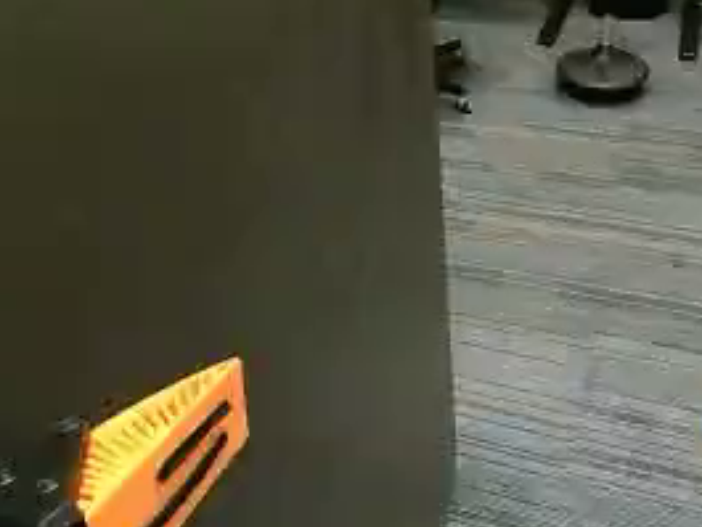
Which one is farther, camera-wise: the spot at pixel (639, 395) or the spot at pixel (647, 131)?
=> spot at pixel (647, 131)
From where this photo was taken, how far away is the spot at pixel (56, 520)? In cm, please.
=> 13
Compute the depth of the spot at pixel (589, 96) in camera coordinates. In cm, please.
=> 203
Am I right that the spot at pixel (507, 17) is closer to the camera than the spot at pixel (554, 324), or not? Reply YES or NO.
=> NO
